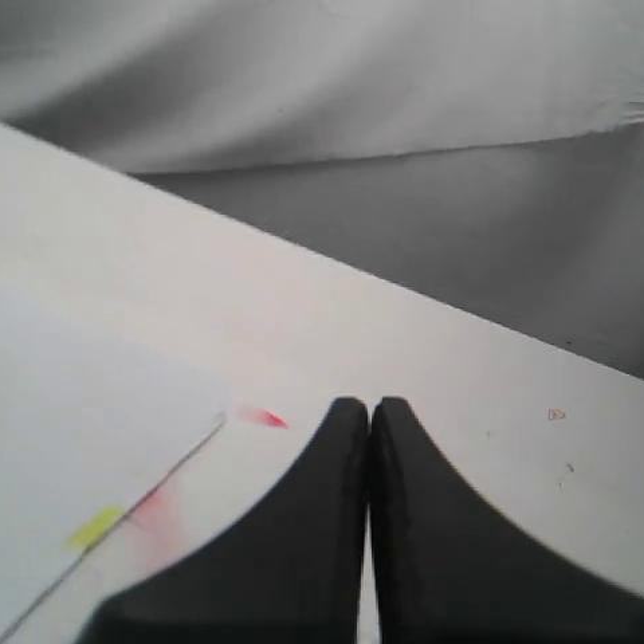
(1) Where's the paper located at (61,421) relative to the claw, left or right? Use a full sentence.
Solution: Measured against the claw, the paper located at (61,421) lies left.
(2) How far from the camera would you say the paper located at (61,421) is in centimetres? Use a full sentence.
Solution: The range from the camera to the paper located at (61,421) is 39.4 centimeters.
